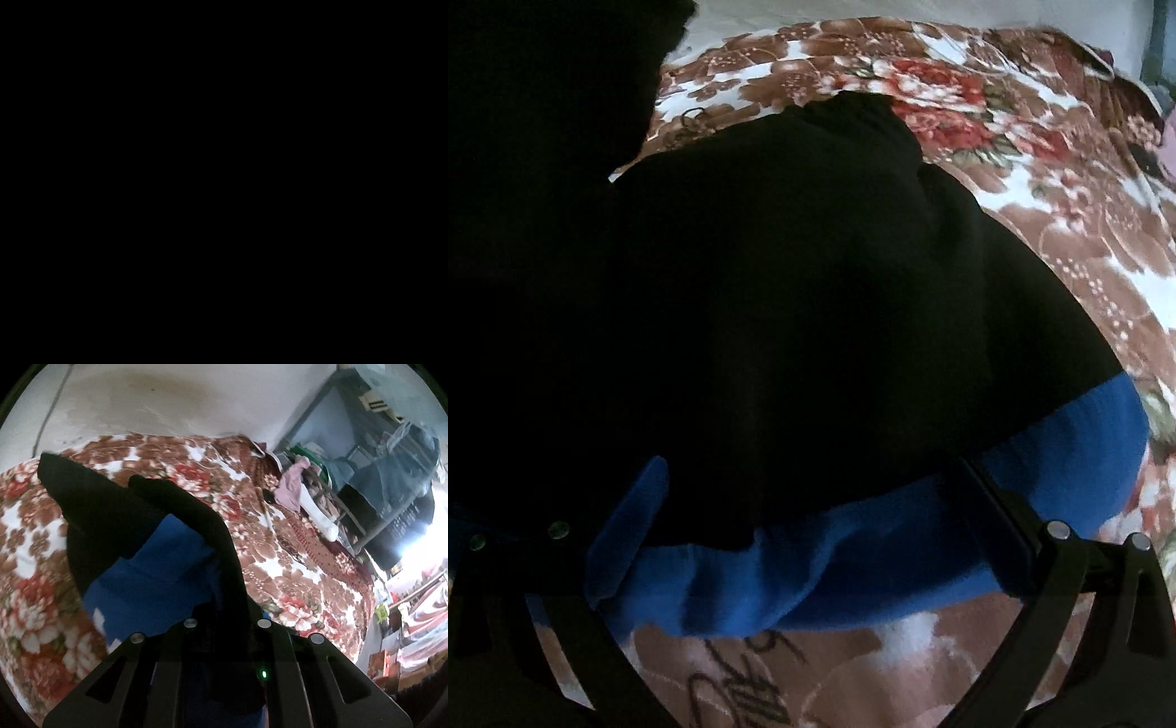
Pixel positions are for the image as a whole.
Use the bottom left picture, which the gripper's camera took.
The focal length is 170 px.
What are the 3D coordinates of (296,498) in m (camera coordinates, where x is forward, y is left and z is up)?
(0.884, -0.391, 0.286)

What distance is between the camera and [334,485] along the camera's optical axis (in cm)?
102.1

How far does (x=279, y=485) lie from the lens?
880 millimetres

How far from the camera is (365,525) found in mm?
789

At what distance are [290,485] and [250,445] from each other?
318 millimetres

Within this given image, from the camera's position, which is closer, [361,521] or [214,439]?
[214,439]

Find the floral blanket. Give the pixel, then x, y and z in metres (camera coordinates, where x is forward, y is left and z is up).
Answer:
(280, 566), at (0.568, -0.181, -0.058)

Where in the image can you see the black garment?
[92, 498]

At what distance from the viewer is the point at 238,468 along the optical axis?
76.8 centimetres

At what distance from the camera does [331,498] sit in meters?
0.92

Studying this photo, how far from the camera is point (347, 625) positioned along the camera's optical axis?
0.53 meters

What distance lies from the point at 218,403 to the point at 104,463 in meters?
0.53

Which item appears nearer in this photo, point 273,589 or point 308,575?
point 273,589

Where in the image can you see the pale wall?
(167, 401)

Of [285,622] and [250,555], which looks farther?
[250,555]

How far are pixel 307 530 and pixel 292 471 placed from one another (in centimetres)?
36.4

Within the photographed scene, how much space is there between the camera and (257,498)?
0.75 m

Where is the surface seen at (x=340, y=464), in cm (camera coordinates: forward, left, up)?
(117.1, -102.7, 76.4)

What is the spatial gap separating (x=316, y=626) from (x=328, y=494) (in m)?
0.84

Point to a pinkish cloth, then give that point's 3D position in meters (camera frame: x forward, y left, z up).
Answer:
(291, 487), at (0.896, -0.369, 0.353)

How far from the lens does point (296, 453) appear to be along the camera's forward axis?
3.388ft
